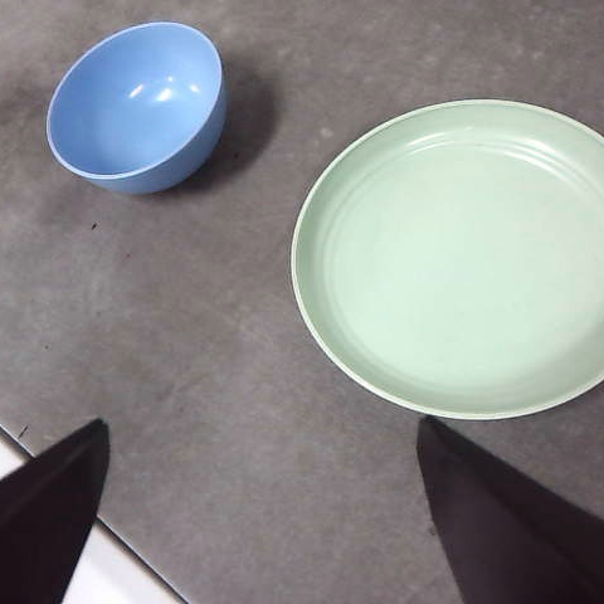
> What's the depth to the bowl seen at (x=136, y=110)?
about 0.451 m
> how far ahead along the gripper direction is the plate seen at (x=475, y=242)
about 0.227 m
> The plate seen at (x=475, y=242) sideways from the fingers: how far?
0.127 m right
> What planar move lines the claw up with the bowl seen at (x=136, y=110), no forward motion?
0.100 m left, then 0.050 m up
